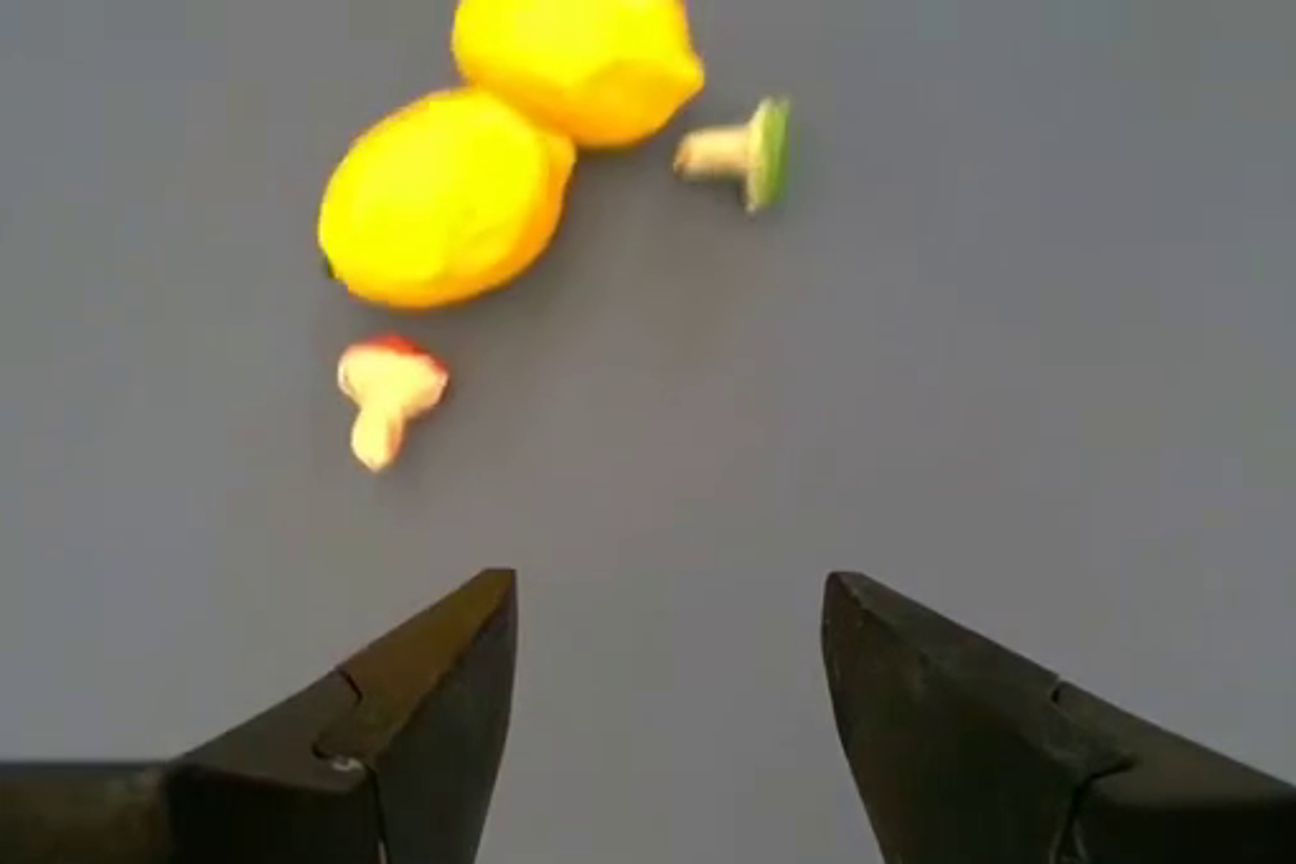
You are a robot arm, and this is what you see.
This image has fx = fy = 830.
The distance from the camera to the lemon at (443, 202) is 21 cm.
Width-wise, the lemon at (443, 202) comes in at 5 cm.
